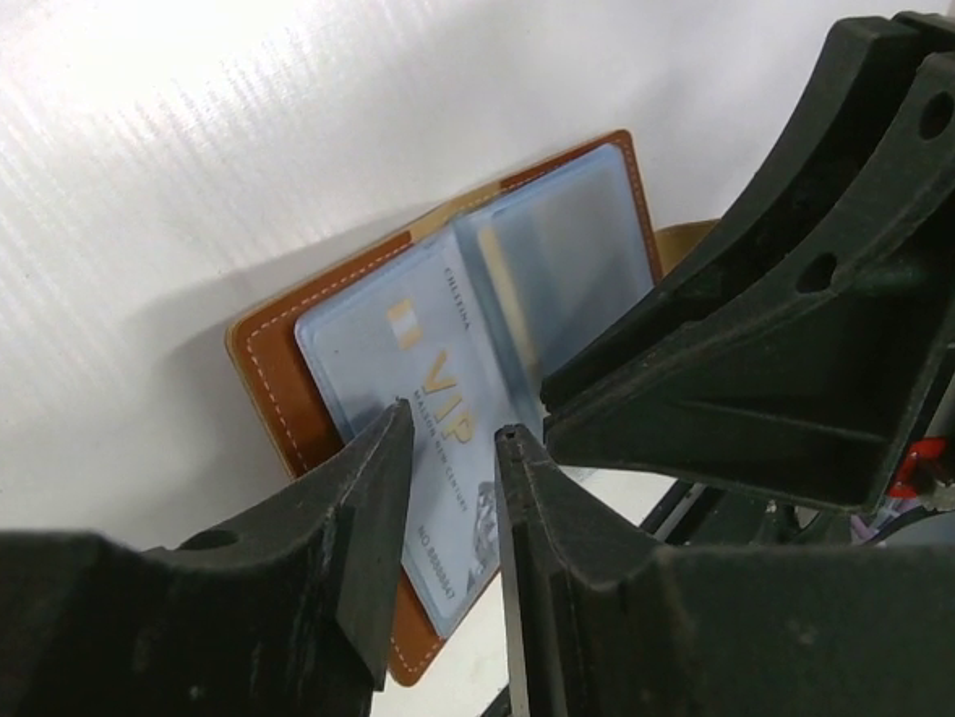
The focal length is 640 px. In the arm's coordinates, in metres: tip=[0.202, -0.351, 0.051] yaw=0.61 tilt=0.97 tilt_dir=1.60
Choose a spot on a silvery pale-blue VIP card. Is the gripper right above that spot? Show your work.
Silvery pale-blue VIP card: at (404, 334)
Where the gripper would land: (412, 425)
Offset right in the picture ≈ -0.001 m
Offset up in the picture ≈ 0.024 m
Picture right, in the arm's axes = (cos(yaw), sin(yaw)) = (cos(0.61), sin(0.61)) = (0.820, 0.573)
Picture up, in the arm's axes = (-sin(yaw), cos(yaw)) = (-0.573, 0.820)
Move = offset right · picture right + offset up · picture up = -0.001 · (0.820, 0.573) + 0.024 · (-0.573, 0.820) = (-0.015, 0.019) m
Target = tip + move = (0.202, -0.351) + (-0.015, 0.019) = (0.187, -0.332) m
Distance to move = √((-0.015)² + 0.019²) = 0.024 m
Lined up (within 0.02 m)? 0.024 ≥ 0.02, so no
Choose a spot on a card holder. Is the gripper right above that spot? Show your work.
Card holder: at (278, 378)
Where the gripper would land: (412, 425)
Offset right in the picture ≈ -0.034 m
Offset up in the picture ≈ 0.015 m
Picture right, in the arm's axes = (cos(yaw), sin(yaw)) = (cos(0.61), sin(0.61)) = (0.820, 0.573)
Picture up, in the arm's axes = (-sin(yaw), cos(yaw)) = (-0.573, 0.820)
Move = offset right · picture right + offset up · picture up = -0.034 · (0.820, 0.573) + 0.015 · (-0.573, 0.820) = (-0.036, -0.007) m
Target = tip + move = (0.202, -0.351) + (-0.036, -0.007) = (0.166, -0.358) m
Distance to move = √((-0.036)² + (-0.007)²) = 0.037 m
Lined up (within 0.02 m)? 0.037 ≥ 0.02, so no
